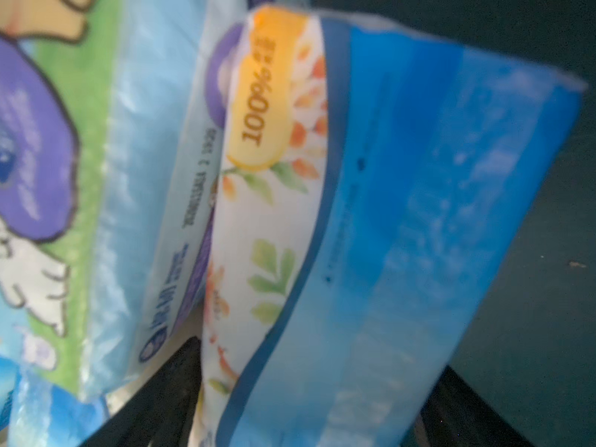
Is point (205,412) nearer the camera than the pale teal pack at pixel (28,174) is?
No
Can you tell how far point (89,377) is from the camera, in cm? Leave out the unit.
7.0
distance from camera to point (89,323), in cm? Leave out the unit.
6.4
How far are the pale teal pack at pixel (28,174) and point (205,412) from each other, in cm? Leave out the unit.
7.1
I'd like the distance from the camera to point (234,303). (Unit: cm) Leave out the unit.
6.2
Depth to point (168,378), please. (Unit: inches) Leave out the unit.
3.0
